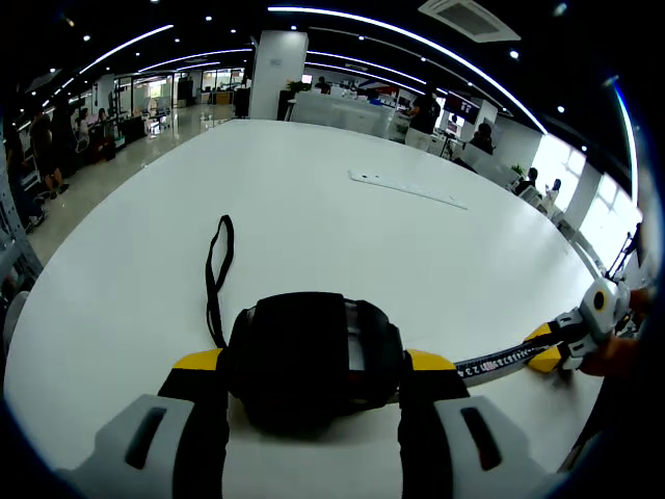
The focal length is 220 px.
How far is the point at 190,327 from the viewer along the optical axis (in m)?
0.140

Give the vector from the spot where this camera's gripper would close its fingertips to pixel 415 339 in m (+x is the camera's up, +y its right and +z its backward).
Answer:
(-0.016, 0.076, -0.052)

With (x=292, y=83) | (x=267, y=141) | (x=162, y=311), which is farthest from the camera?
(x=292, y=83)

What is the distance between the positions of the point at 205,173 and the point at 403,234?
1.135 feet

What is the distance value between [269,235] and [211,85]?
6489 millimetres

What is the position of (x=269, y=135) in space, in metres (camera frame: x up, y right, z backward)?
(0.353, -0.160, -0.576)

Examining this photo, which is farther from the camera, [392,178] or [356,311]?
[392,178]

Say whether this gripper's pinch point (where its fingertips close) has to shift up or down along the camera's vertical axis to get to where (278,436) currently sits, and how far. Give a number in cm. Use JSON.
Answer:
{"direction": "down", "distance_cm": 5.4}

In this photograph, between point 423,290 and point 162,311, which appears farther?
point 423,290

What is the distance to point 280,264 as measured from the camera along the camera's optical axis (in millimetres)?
207

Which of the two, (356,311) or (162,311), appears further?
(162,311)

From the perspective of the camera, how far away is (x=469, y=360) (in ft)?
0.489

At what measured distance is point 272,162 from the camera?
0.403 meters

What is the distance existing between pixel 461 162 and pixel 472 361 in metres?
1.715

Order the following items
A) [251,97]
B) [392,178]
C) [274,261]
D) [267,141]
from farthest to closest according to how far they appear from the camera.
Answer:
1. [251,97]
2. [267,141]
3. [392,178]
4. [274,261]

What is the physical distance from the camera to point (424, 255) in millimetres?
260

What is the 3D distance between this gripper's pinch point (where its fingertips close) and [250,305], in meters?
0.083

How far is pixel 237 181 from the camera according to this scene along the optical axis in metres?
0.321

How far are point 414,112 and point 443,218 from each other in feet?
9.376

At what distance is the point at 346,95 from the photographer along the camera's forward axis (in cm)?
411.3

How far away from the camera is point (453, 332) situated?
177mm

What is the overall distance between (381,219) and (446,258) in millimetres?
108

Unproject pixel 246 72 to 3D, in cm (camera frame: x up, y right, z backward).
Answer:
(434.4, -183.2, -367.1)

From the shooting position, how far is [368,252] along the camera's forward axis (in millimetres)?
244

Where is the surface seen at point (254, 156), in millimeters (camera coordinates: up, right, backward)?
(206, -147, -418)

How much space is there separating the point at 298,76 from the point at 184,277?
544.4cm

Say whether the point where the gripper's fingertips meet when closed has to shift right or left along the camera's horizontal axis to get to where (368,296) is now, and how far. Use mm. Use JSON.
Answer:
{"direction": "right", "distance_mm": 38}
